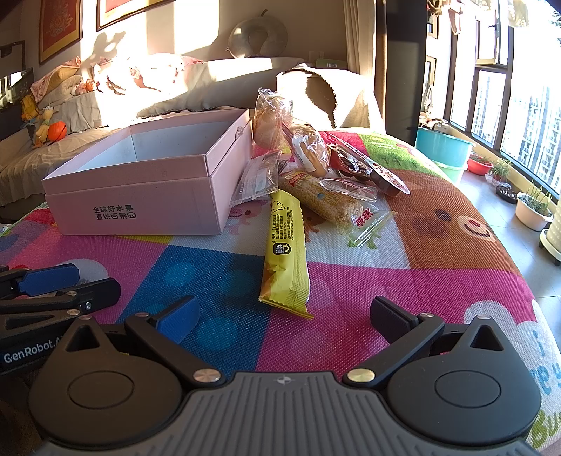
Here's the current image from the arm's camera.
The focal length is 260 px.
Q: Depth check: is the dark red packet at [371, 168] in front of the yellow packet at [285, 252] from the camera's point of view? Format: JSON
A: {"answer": false}
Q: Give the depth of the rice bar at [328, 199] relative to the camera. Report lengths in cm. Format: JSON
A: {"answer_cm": 22.2}
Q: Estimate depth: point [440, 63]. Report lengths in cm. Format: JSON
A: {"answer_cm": 262.9}
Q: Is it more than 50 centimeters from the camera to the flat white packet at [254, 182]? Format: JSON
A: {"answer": false}
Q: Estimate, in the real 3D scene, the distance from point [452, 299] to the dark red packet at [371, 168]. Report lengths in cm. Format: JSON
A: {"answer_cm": 16.4}
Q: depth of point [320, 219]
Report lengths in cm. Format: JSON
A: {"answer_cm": 23.4}
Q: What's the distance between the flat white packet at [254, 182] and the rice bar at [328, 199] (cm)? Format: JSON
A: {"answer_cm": 7.4}
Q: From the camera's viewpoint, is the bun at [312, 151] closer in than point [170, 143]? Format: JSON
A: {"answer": true}
